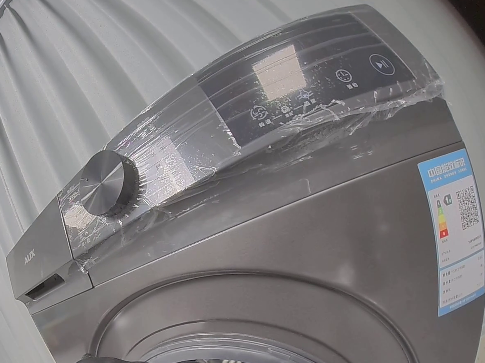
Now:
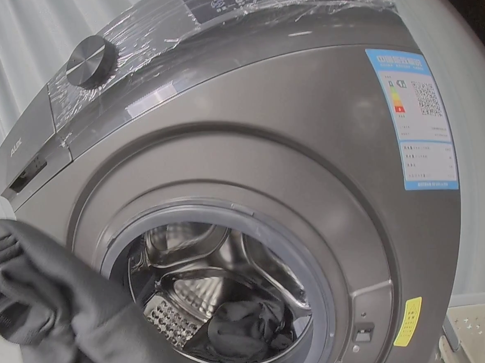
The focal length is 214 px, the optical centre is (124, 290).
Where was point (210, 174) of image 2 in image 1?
[242, 315]
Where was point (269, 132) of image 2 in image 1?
[308, 278]
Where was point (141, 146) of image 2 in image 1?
[167, 283]
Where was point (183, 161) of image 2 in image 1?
[213, 301]
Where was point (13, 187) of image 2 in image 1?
[29, 294]
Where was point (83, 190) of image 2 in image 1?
[105, 316]
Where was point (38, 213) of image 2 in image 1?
[58, 324]
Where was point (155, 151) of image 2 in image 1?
[182, 289]
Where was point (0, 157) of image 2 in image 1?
[13, 261]
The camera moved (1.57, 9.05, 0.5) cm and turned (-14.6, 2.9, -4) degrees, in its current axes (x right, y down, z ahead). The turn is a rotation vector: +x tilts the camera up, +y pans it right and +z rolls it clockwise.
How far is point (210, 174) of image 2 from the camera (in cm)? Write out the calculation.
Same point in image 1: (242, 315)
Lens distortion: too large to triangulate
Depth ≈ 17.4 cm
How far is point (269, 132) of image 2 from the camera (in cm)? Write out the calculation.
Same point in image 1: (308, 278)
Lens distortion: too large to triangulate
Depth ≈ 12.1 cm
